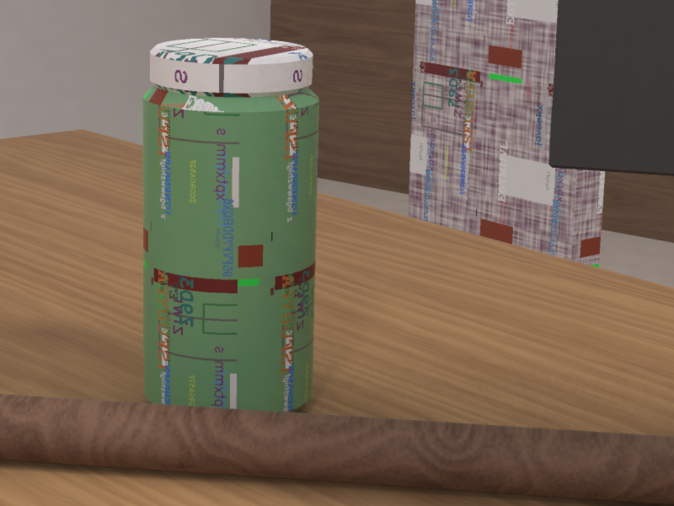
Operator: What's the range from the camera to the jar near (229,224) (cm)? Roughly is fine. Say it as you would aloud.
Robot: Sixty-seven centimetres.
Operator: What's the range from the camera to the spot at (278,17) (cm)? Roughly is fine. Say it as you would aloud.
Robot: Four hundred thirty-one centimetres.
Operator: What's the range from the camera to the spot at (137,118) (cm)? Roughly is fine. Say it as you would aloud.
Robot: Four hundred one centimetres.
Operator: What's the range from the camera to the spot at (245,356) (cm)? Roughly is fine. Say it as you would aloud.
Robot: Sixty-nine centimetres.
Operator: What's the range from the camera to the spot at (231,130) (cm)? Roughly is fine. Say it as you would aloud.
Robot: Sixty-seven centimetres.
Operator: What's the range from the camera to the spot at (629,140) (cm)? Roughly is fine. Say it as you would aloud.
Robot: Fifty-three centimetres.
